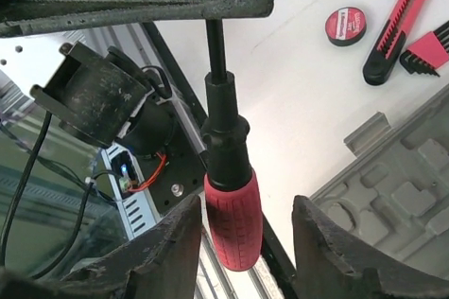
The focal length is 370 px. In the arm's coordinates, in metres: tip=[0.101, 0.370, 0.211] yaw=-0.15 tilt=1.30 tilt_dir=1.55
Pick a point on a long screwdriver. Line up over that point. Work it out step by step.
Long screwdriver: pixel (232, 217)
Going straight down, the gripper lands at: (245, 201)
Error right in the image: about -0.001 m
Error up in the image: about -0.008 m
Image right, in the arm's axes = (cos(yaw), sin(yaw)) = (cos(-0.15), sin(-0.15)) = (0.989, -0.149)
Image up, in the arm's axes = (-sin(yaw), cos(yaw)) = (0.149, 0.989)
Move = error right * image right + error up * image up = -0.001 * (0.989, -0.149) + (-0.008) * (0.149, 0.989) = (-0.002, -0.008) m
Target = tip + move = (0.101, 0.370) + (-0.002, -0.008) = (0.099, 0.362) m
Distance to move = sqrt((-0.002)^2 + (-0.008)^2) = 0.008 m
Lined up before the move (within 0.02 m)? 0.008 < 0.02, so yes
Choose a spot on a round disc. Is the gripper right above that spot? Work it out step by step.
Round disc: pixel (346, 26)
Going straight down, the gripper lands at: (245, 201)
Error right in the image: about 0.027 m
Error up in the image: about 0.236 m
Image right, in the arm's axes = (cos(yaw), sin(yaw)) = (cos(-0.15), sin(-0.15)) = (0.989, -0.149)
Image up, in the arm's axes = (-sin(yaw), cos(yaw)) = (0.149, 0.989)
Move = error right * image right + error up * image up = 0.027 * (0.989, -0.149) + 0.236 * (0.149, 0.989) = (0.062, 0.229) m
Target = tip + move = (0.101, 0.370) + (0.062, 0.229) = (0.163, 0.599) m
Distance to move = sqrt(0.062^2 + 0.229^2) = 0.237 m
Lined up (within 0.02 m)? 0.237 >= 0.02, so no
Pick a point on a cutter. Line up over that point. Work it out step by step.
Cutter: pixel (404, 18)
Going straight down, the gripper lands at: (245, 201)
Error right in the image: about 0.084 m
Error up in the image: about 0.229 m
Image right, in the arm's axes = (cos(yaw), sin(yaw)) = (cos(-0.15), sin(-0.15)) = (0.989, -0.149)
Image up, in the arm's axes = (-sin(yaw), cos(yaw)) = (0.149, 0.989)
Move = error right * image right + error up * image up = 0.084 * (0.989, -0.149) + 0.229 * (0.149, 0.989) = (0.117, 0.214) m
Target = tip + move = (0.101, 0.370) + (0.117, 0.214) = (0.218, 0.584) m
Distance to move = sqrt(0.117^2 + 0.214^2) = 0.244 m
Lined up before the move (within 0.02 m)? 0.244 >= 0.02, so no
